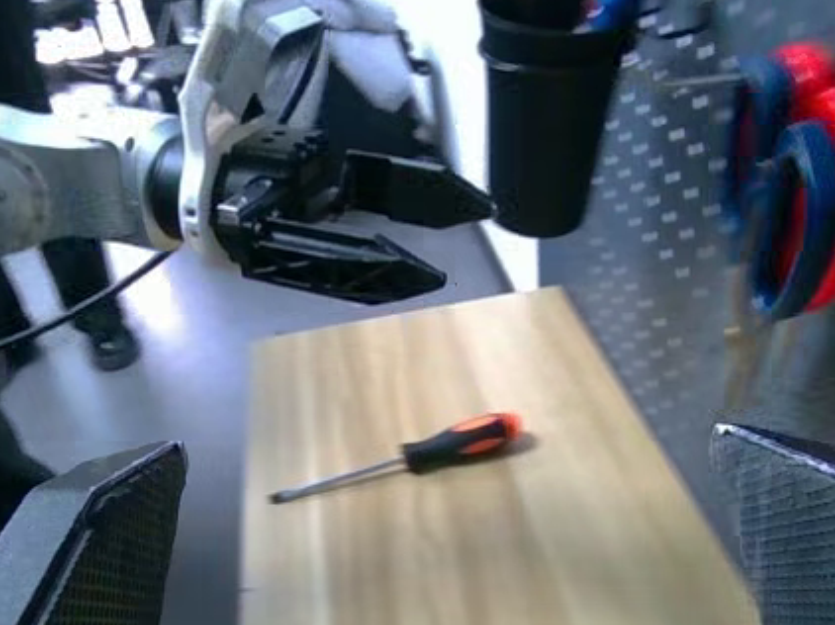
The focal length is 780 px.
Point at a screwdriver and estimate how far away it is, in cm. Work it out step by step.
Position in the image: (477, 438)
Endpoints: (280, 503), (520, 423)
Size in the image = √((520 − 280)² + (503 − 423)²) = 253 px
Actual size ≈ 17.6 cm
Depth = focal length × actual size ÷ size in the image = 780 × 17.6 ÷ 253 = 54.3 cm
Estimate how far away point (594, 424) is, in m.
0.552
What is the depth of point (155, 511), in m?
0.091
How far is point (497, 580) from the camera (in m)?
0.458
